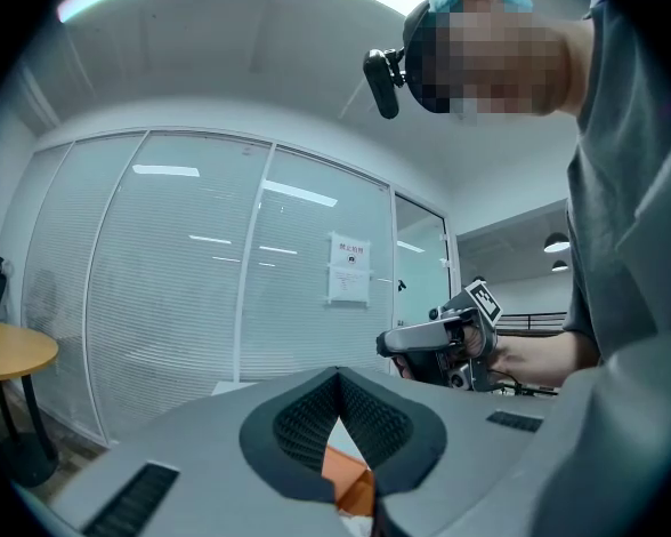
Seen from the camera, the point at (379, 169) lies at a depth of 1.529 meters.
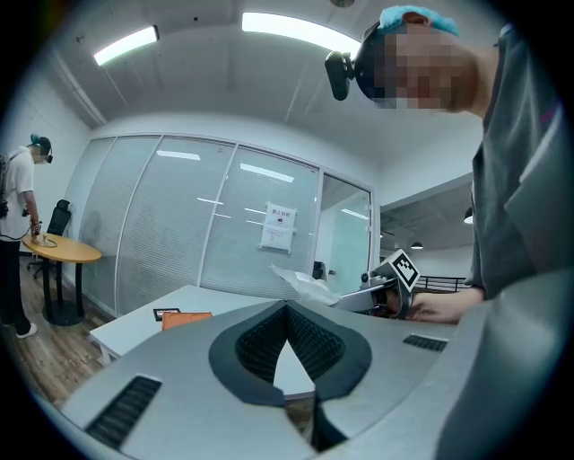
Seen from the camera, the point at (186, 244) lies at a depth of 1.151 meters.
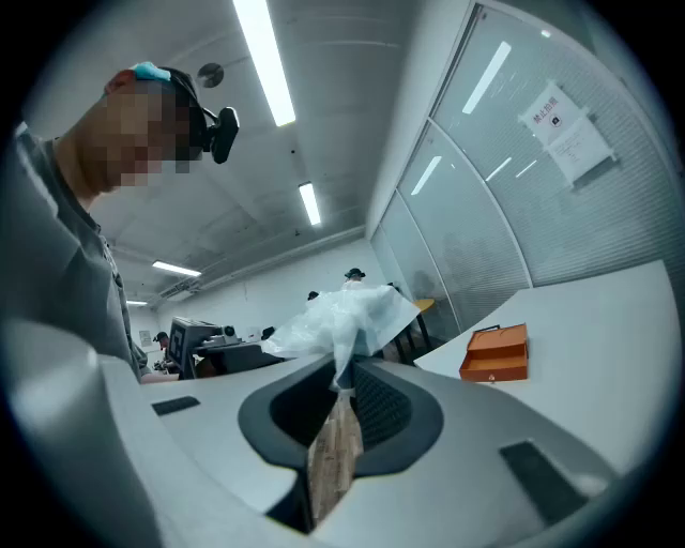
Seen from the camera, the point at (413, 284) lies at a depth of 2.700 meters.
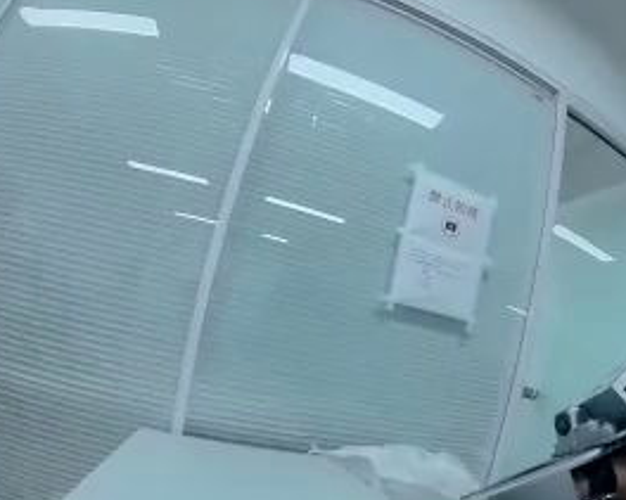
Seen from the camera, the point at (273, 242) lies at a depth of 1.067 meters.
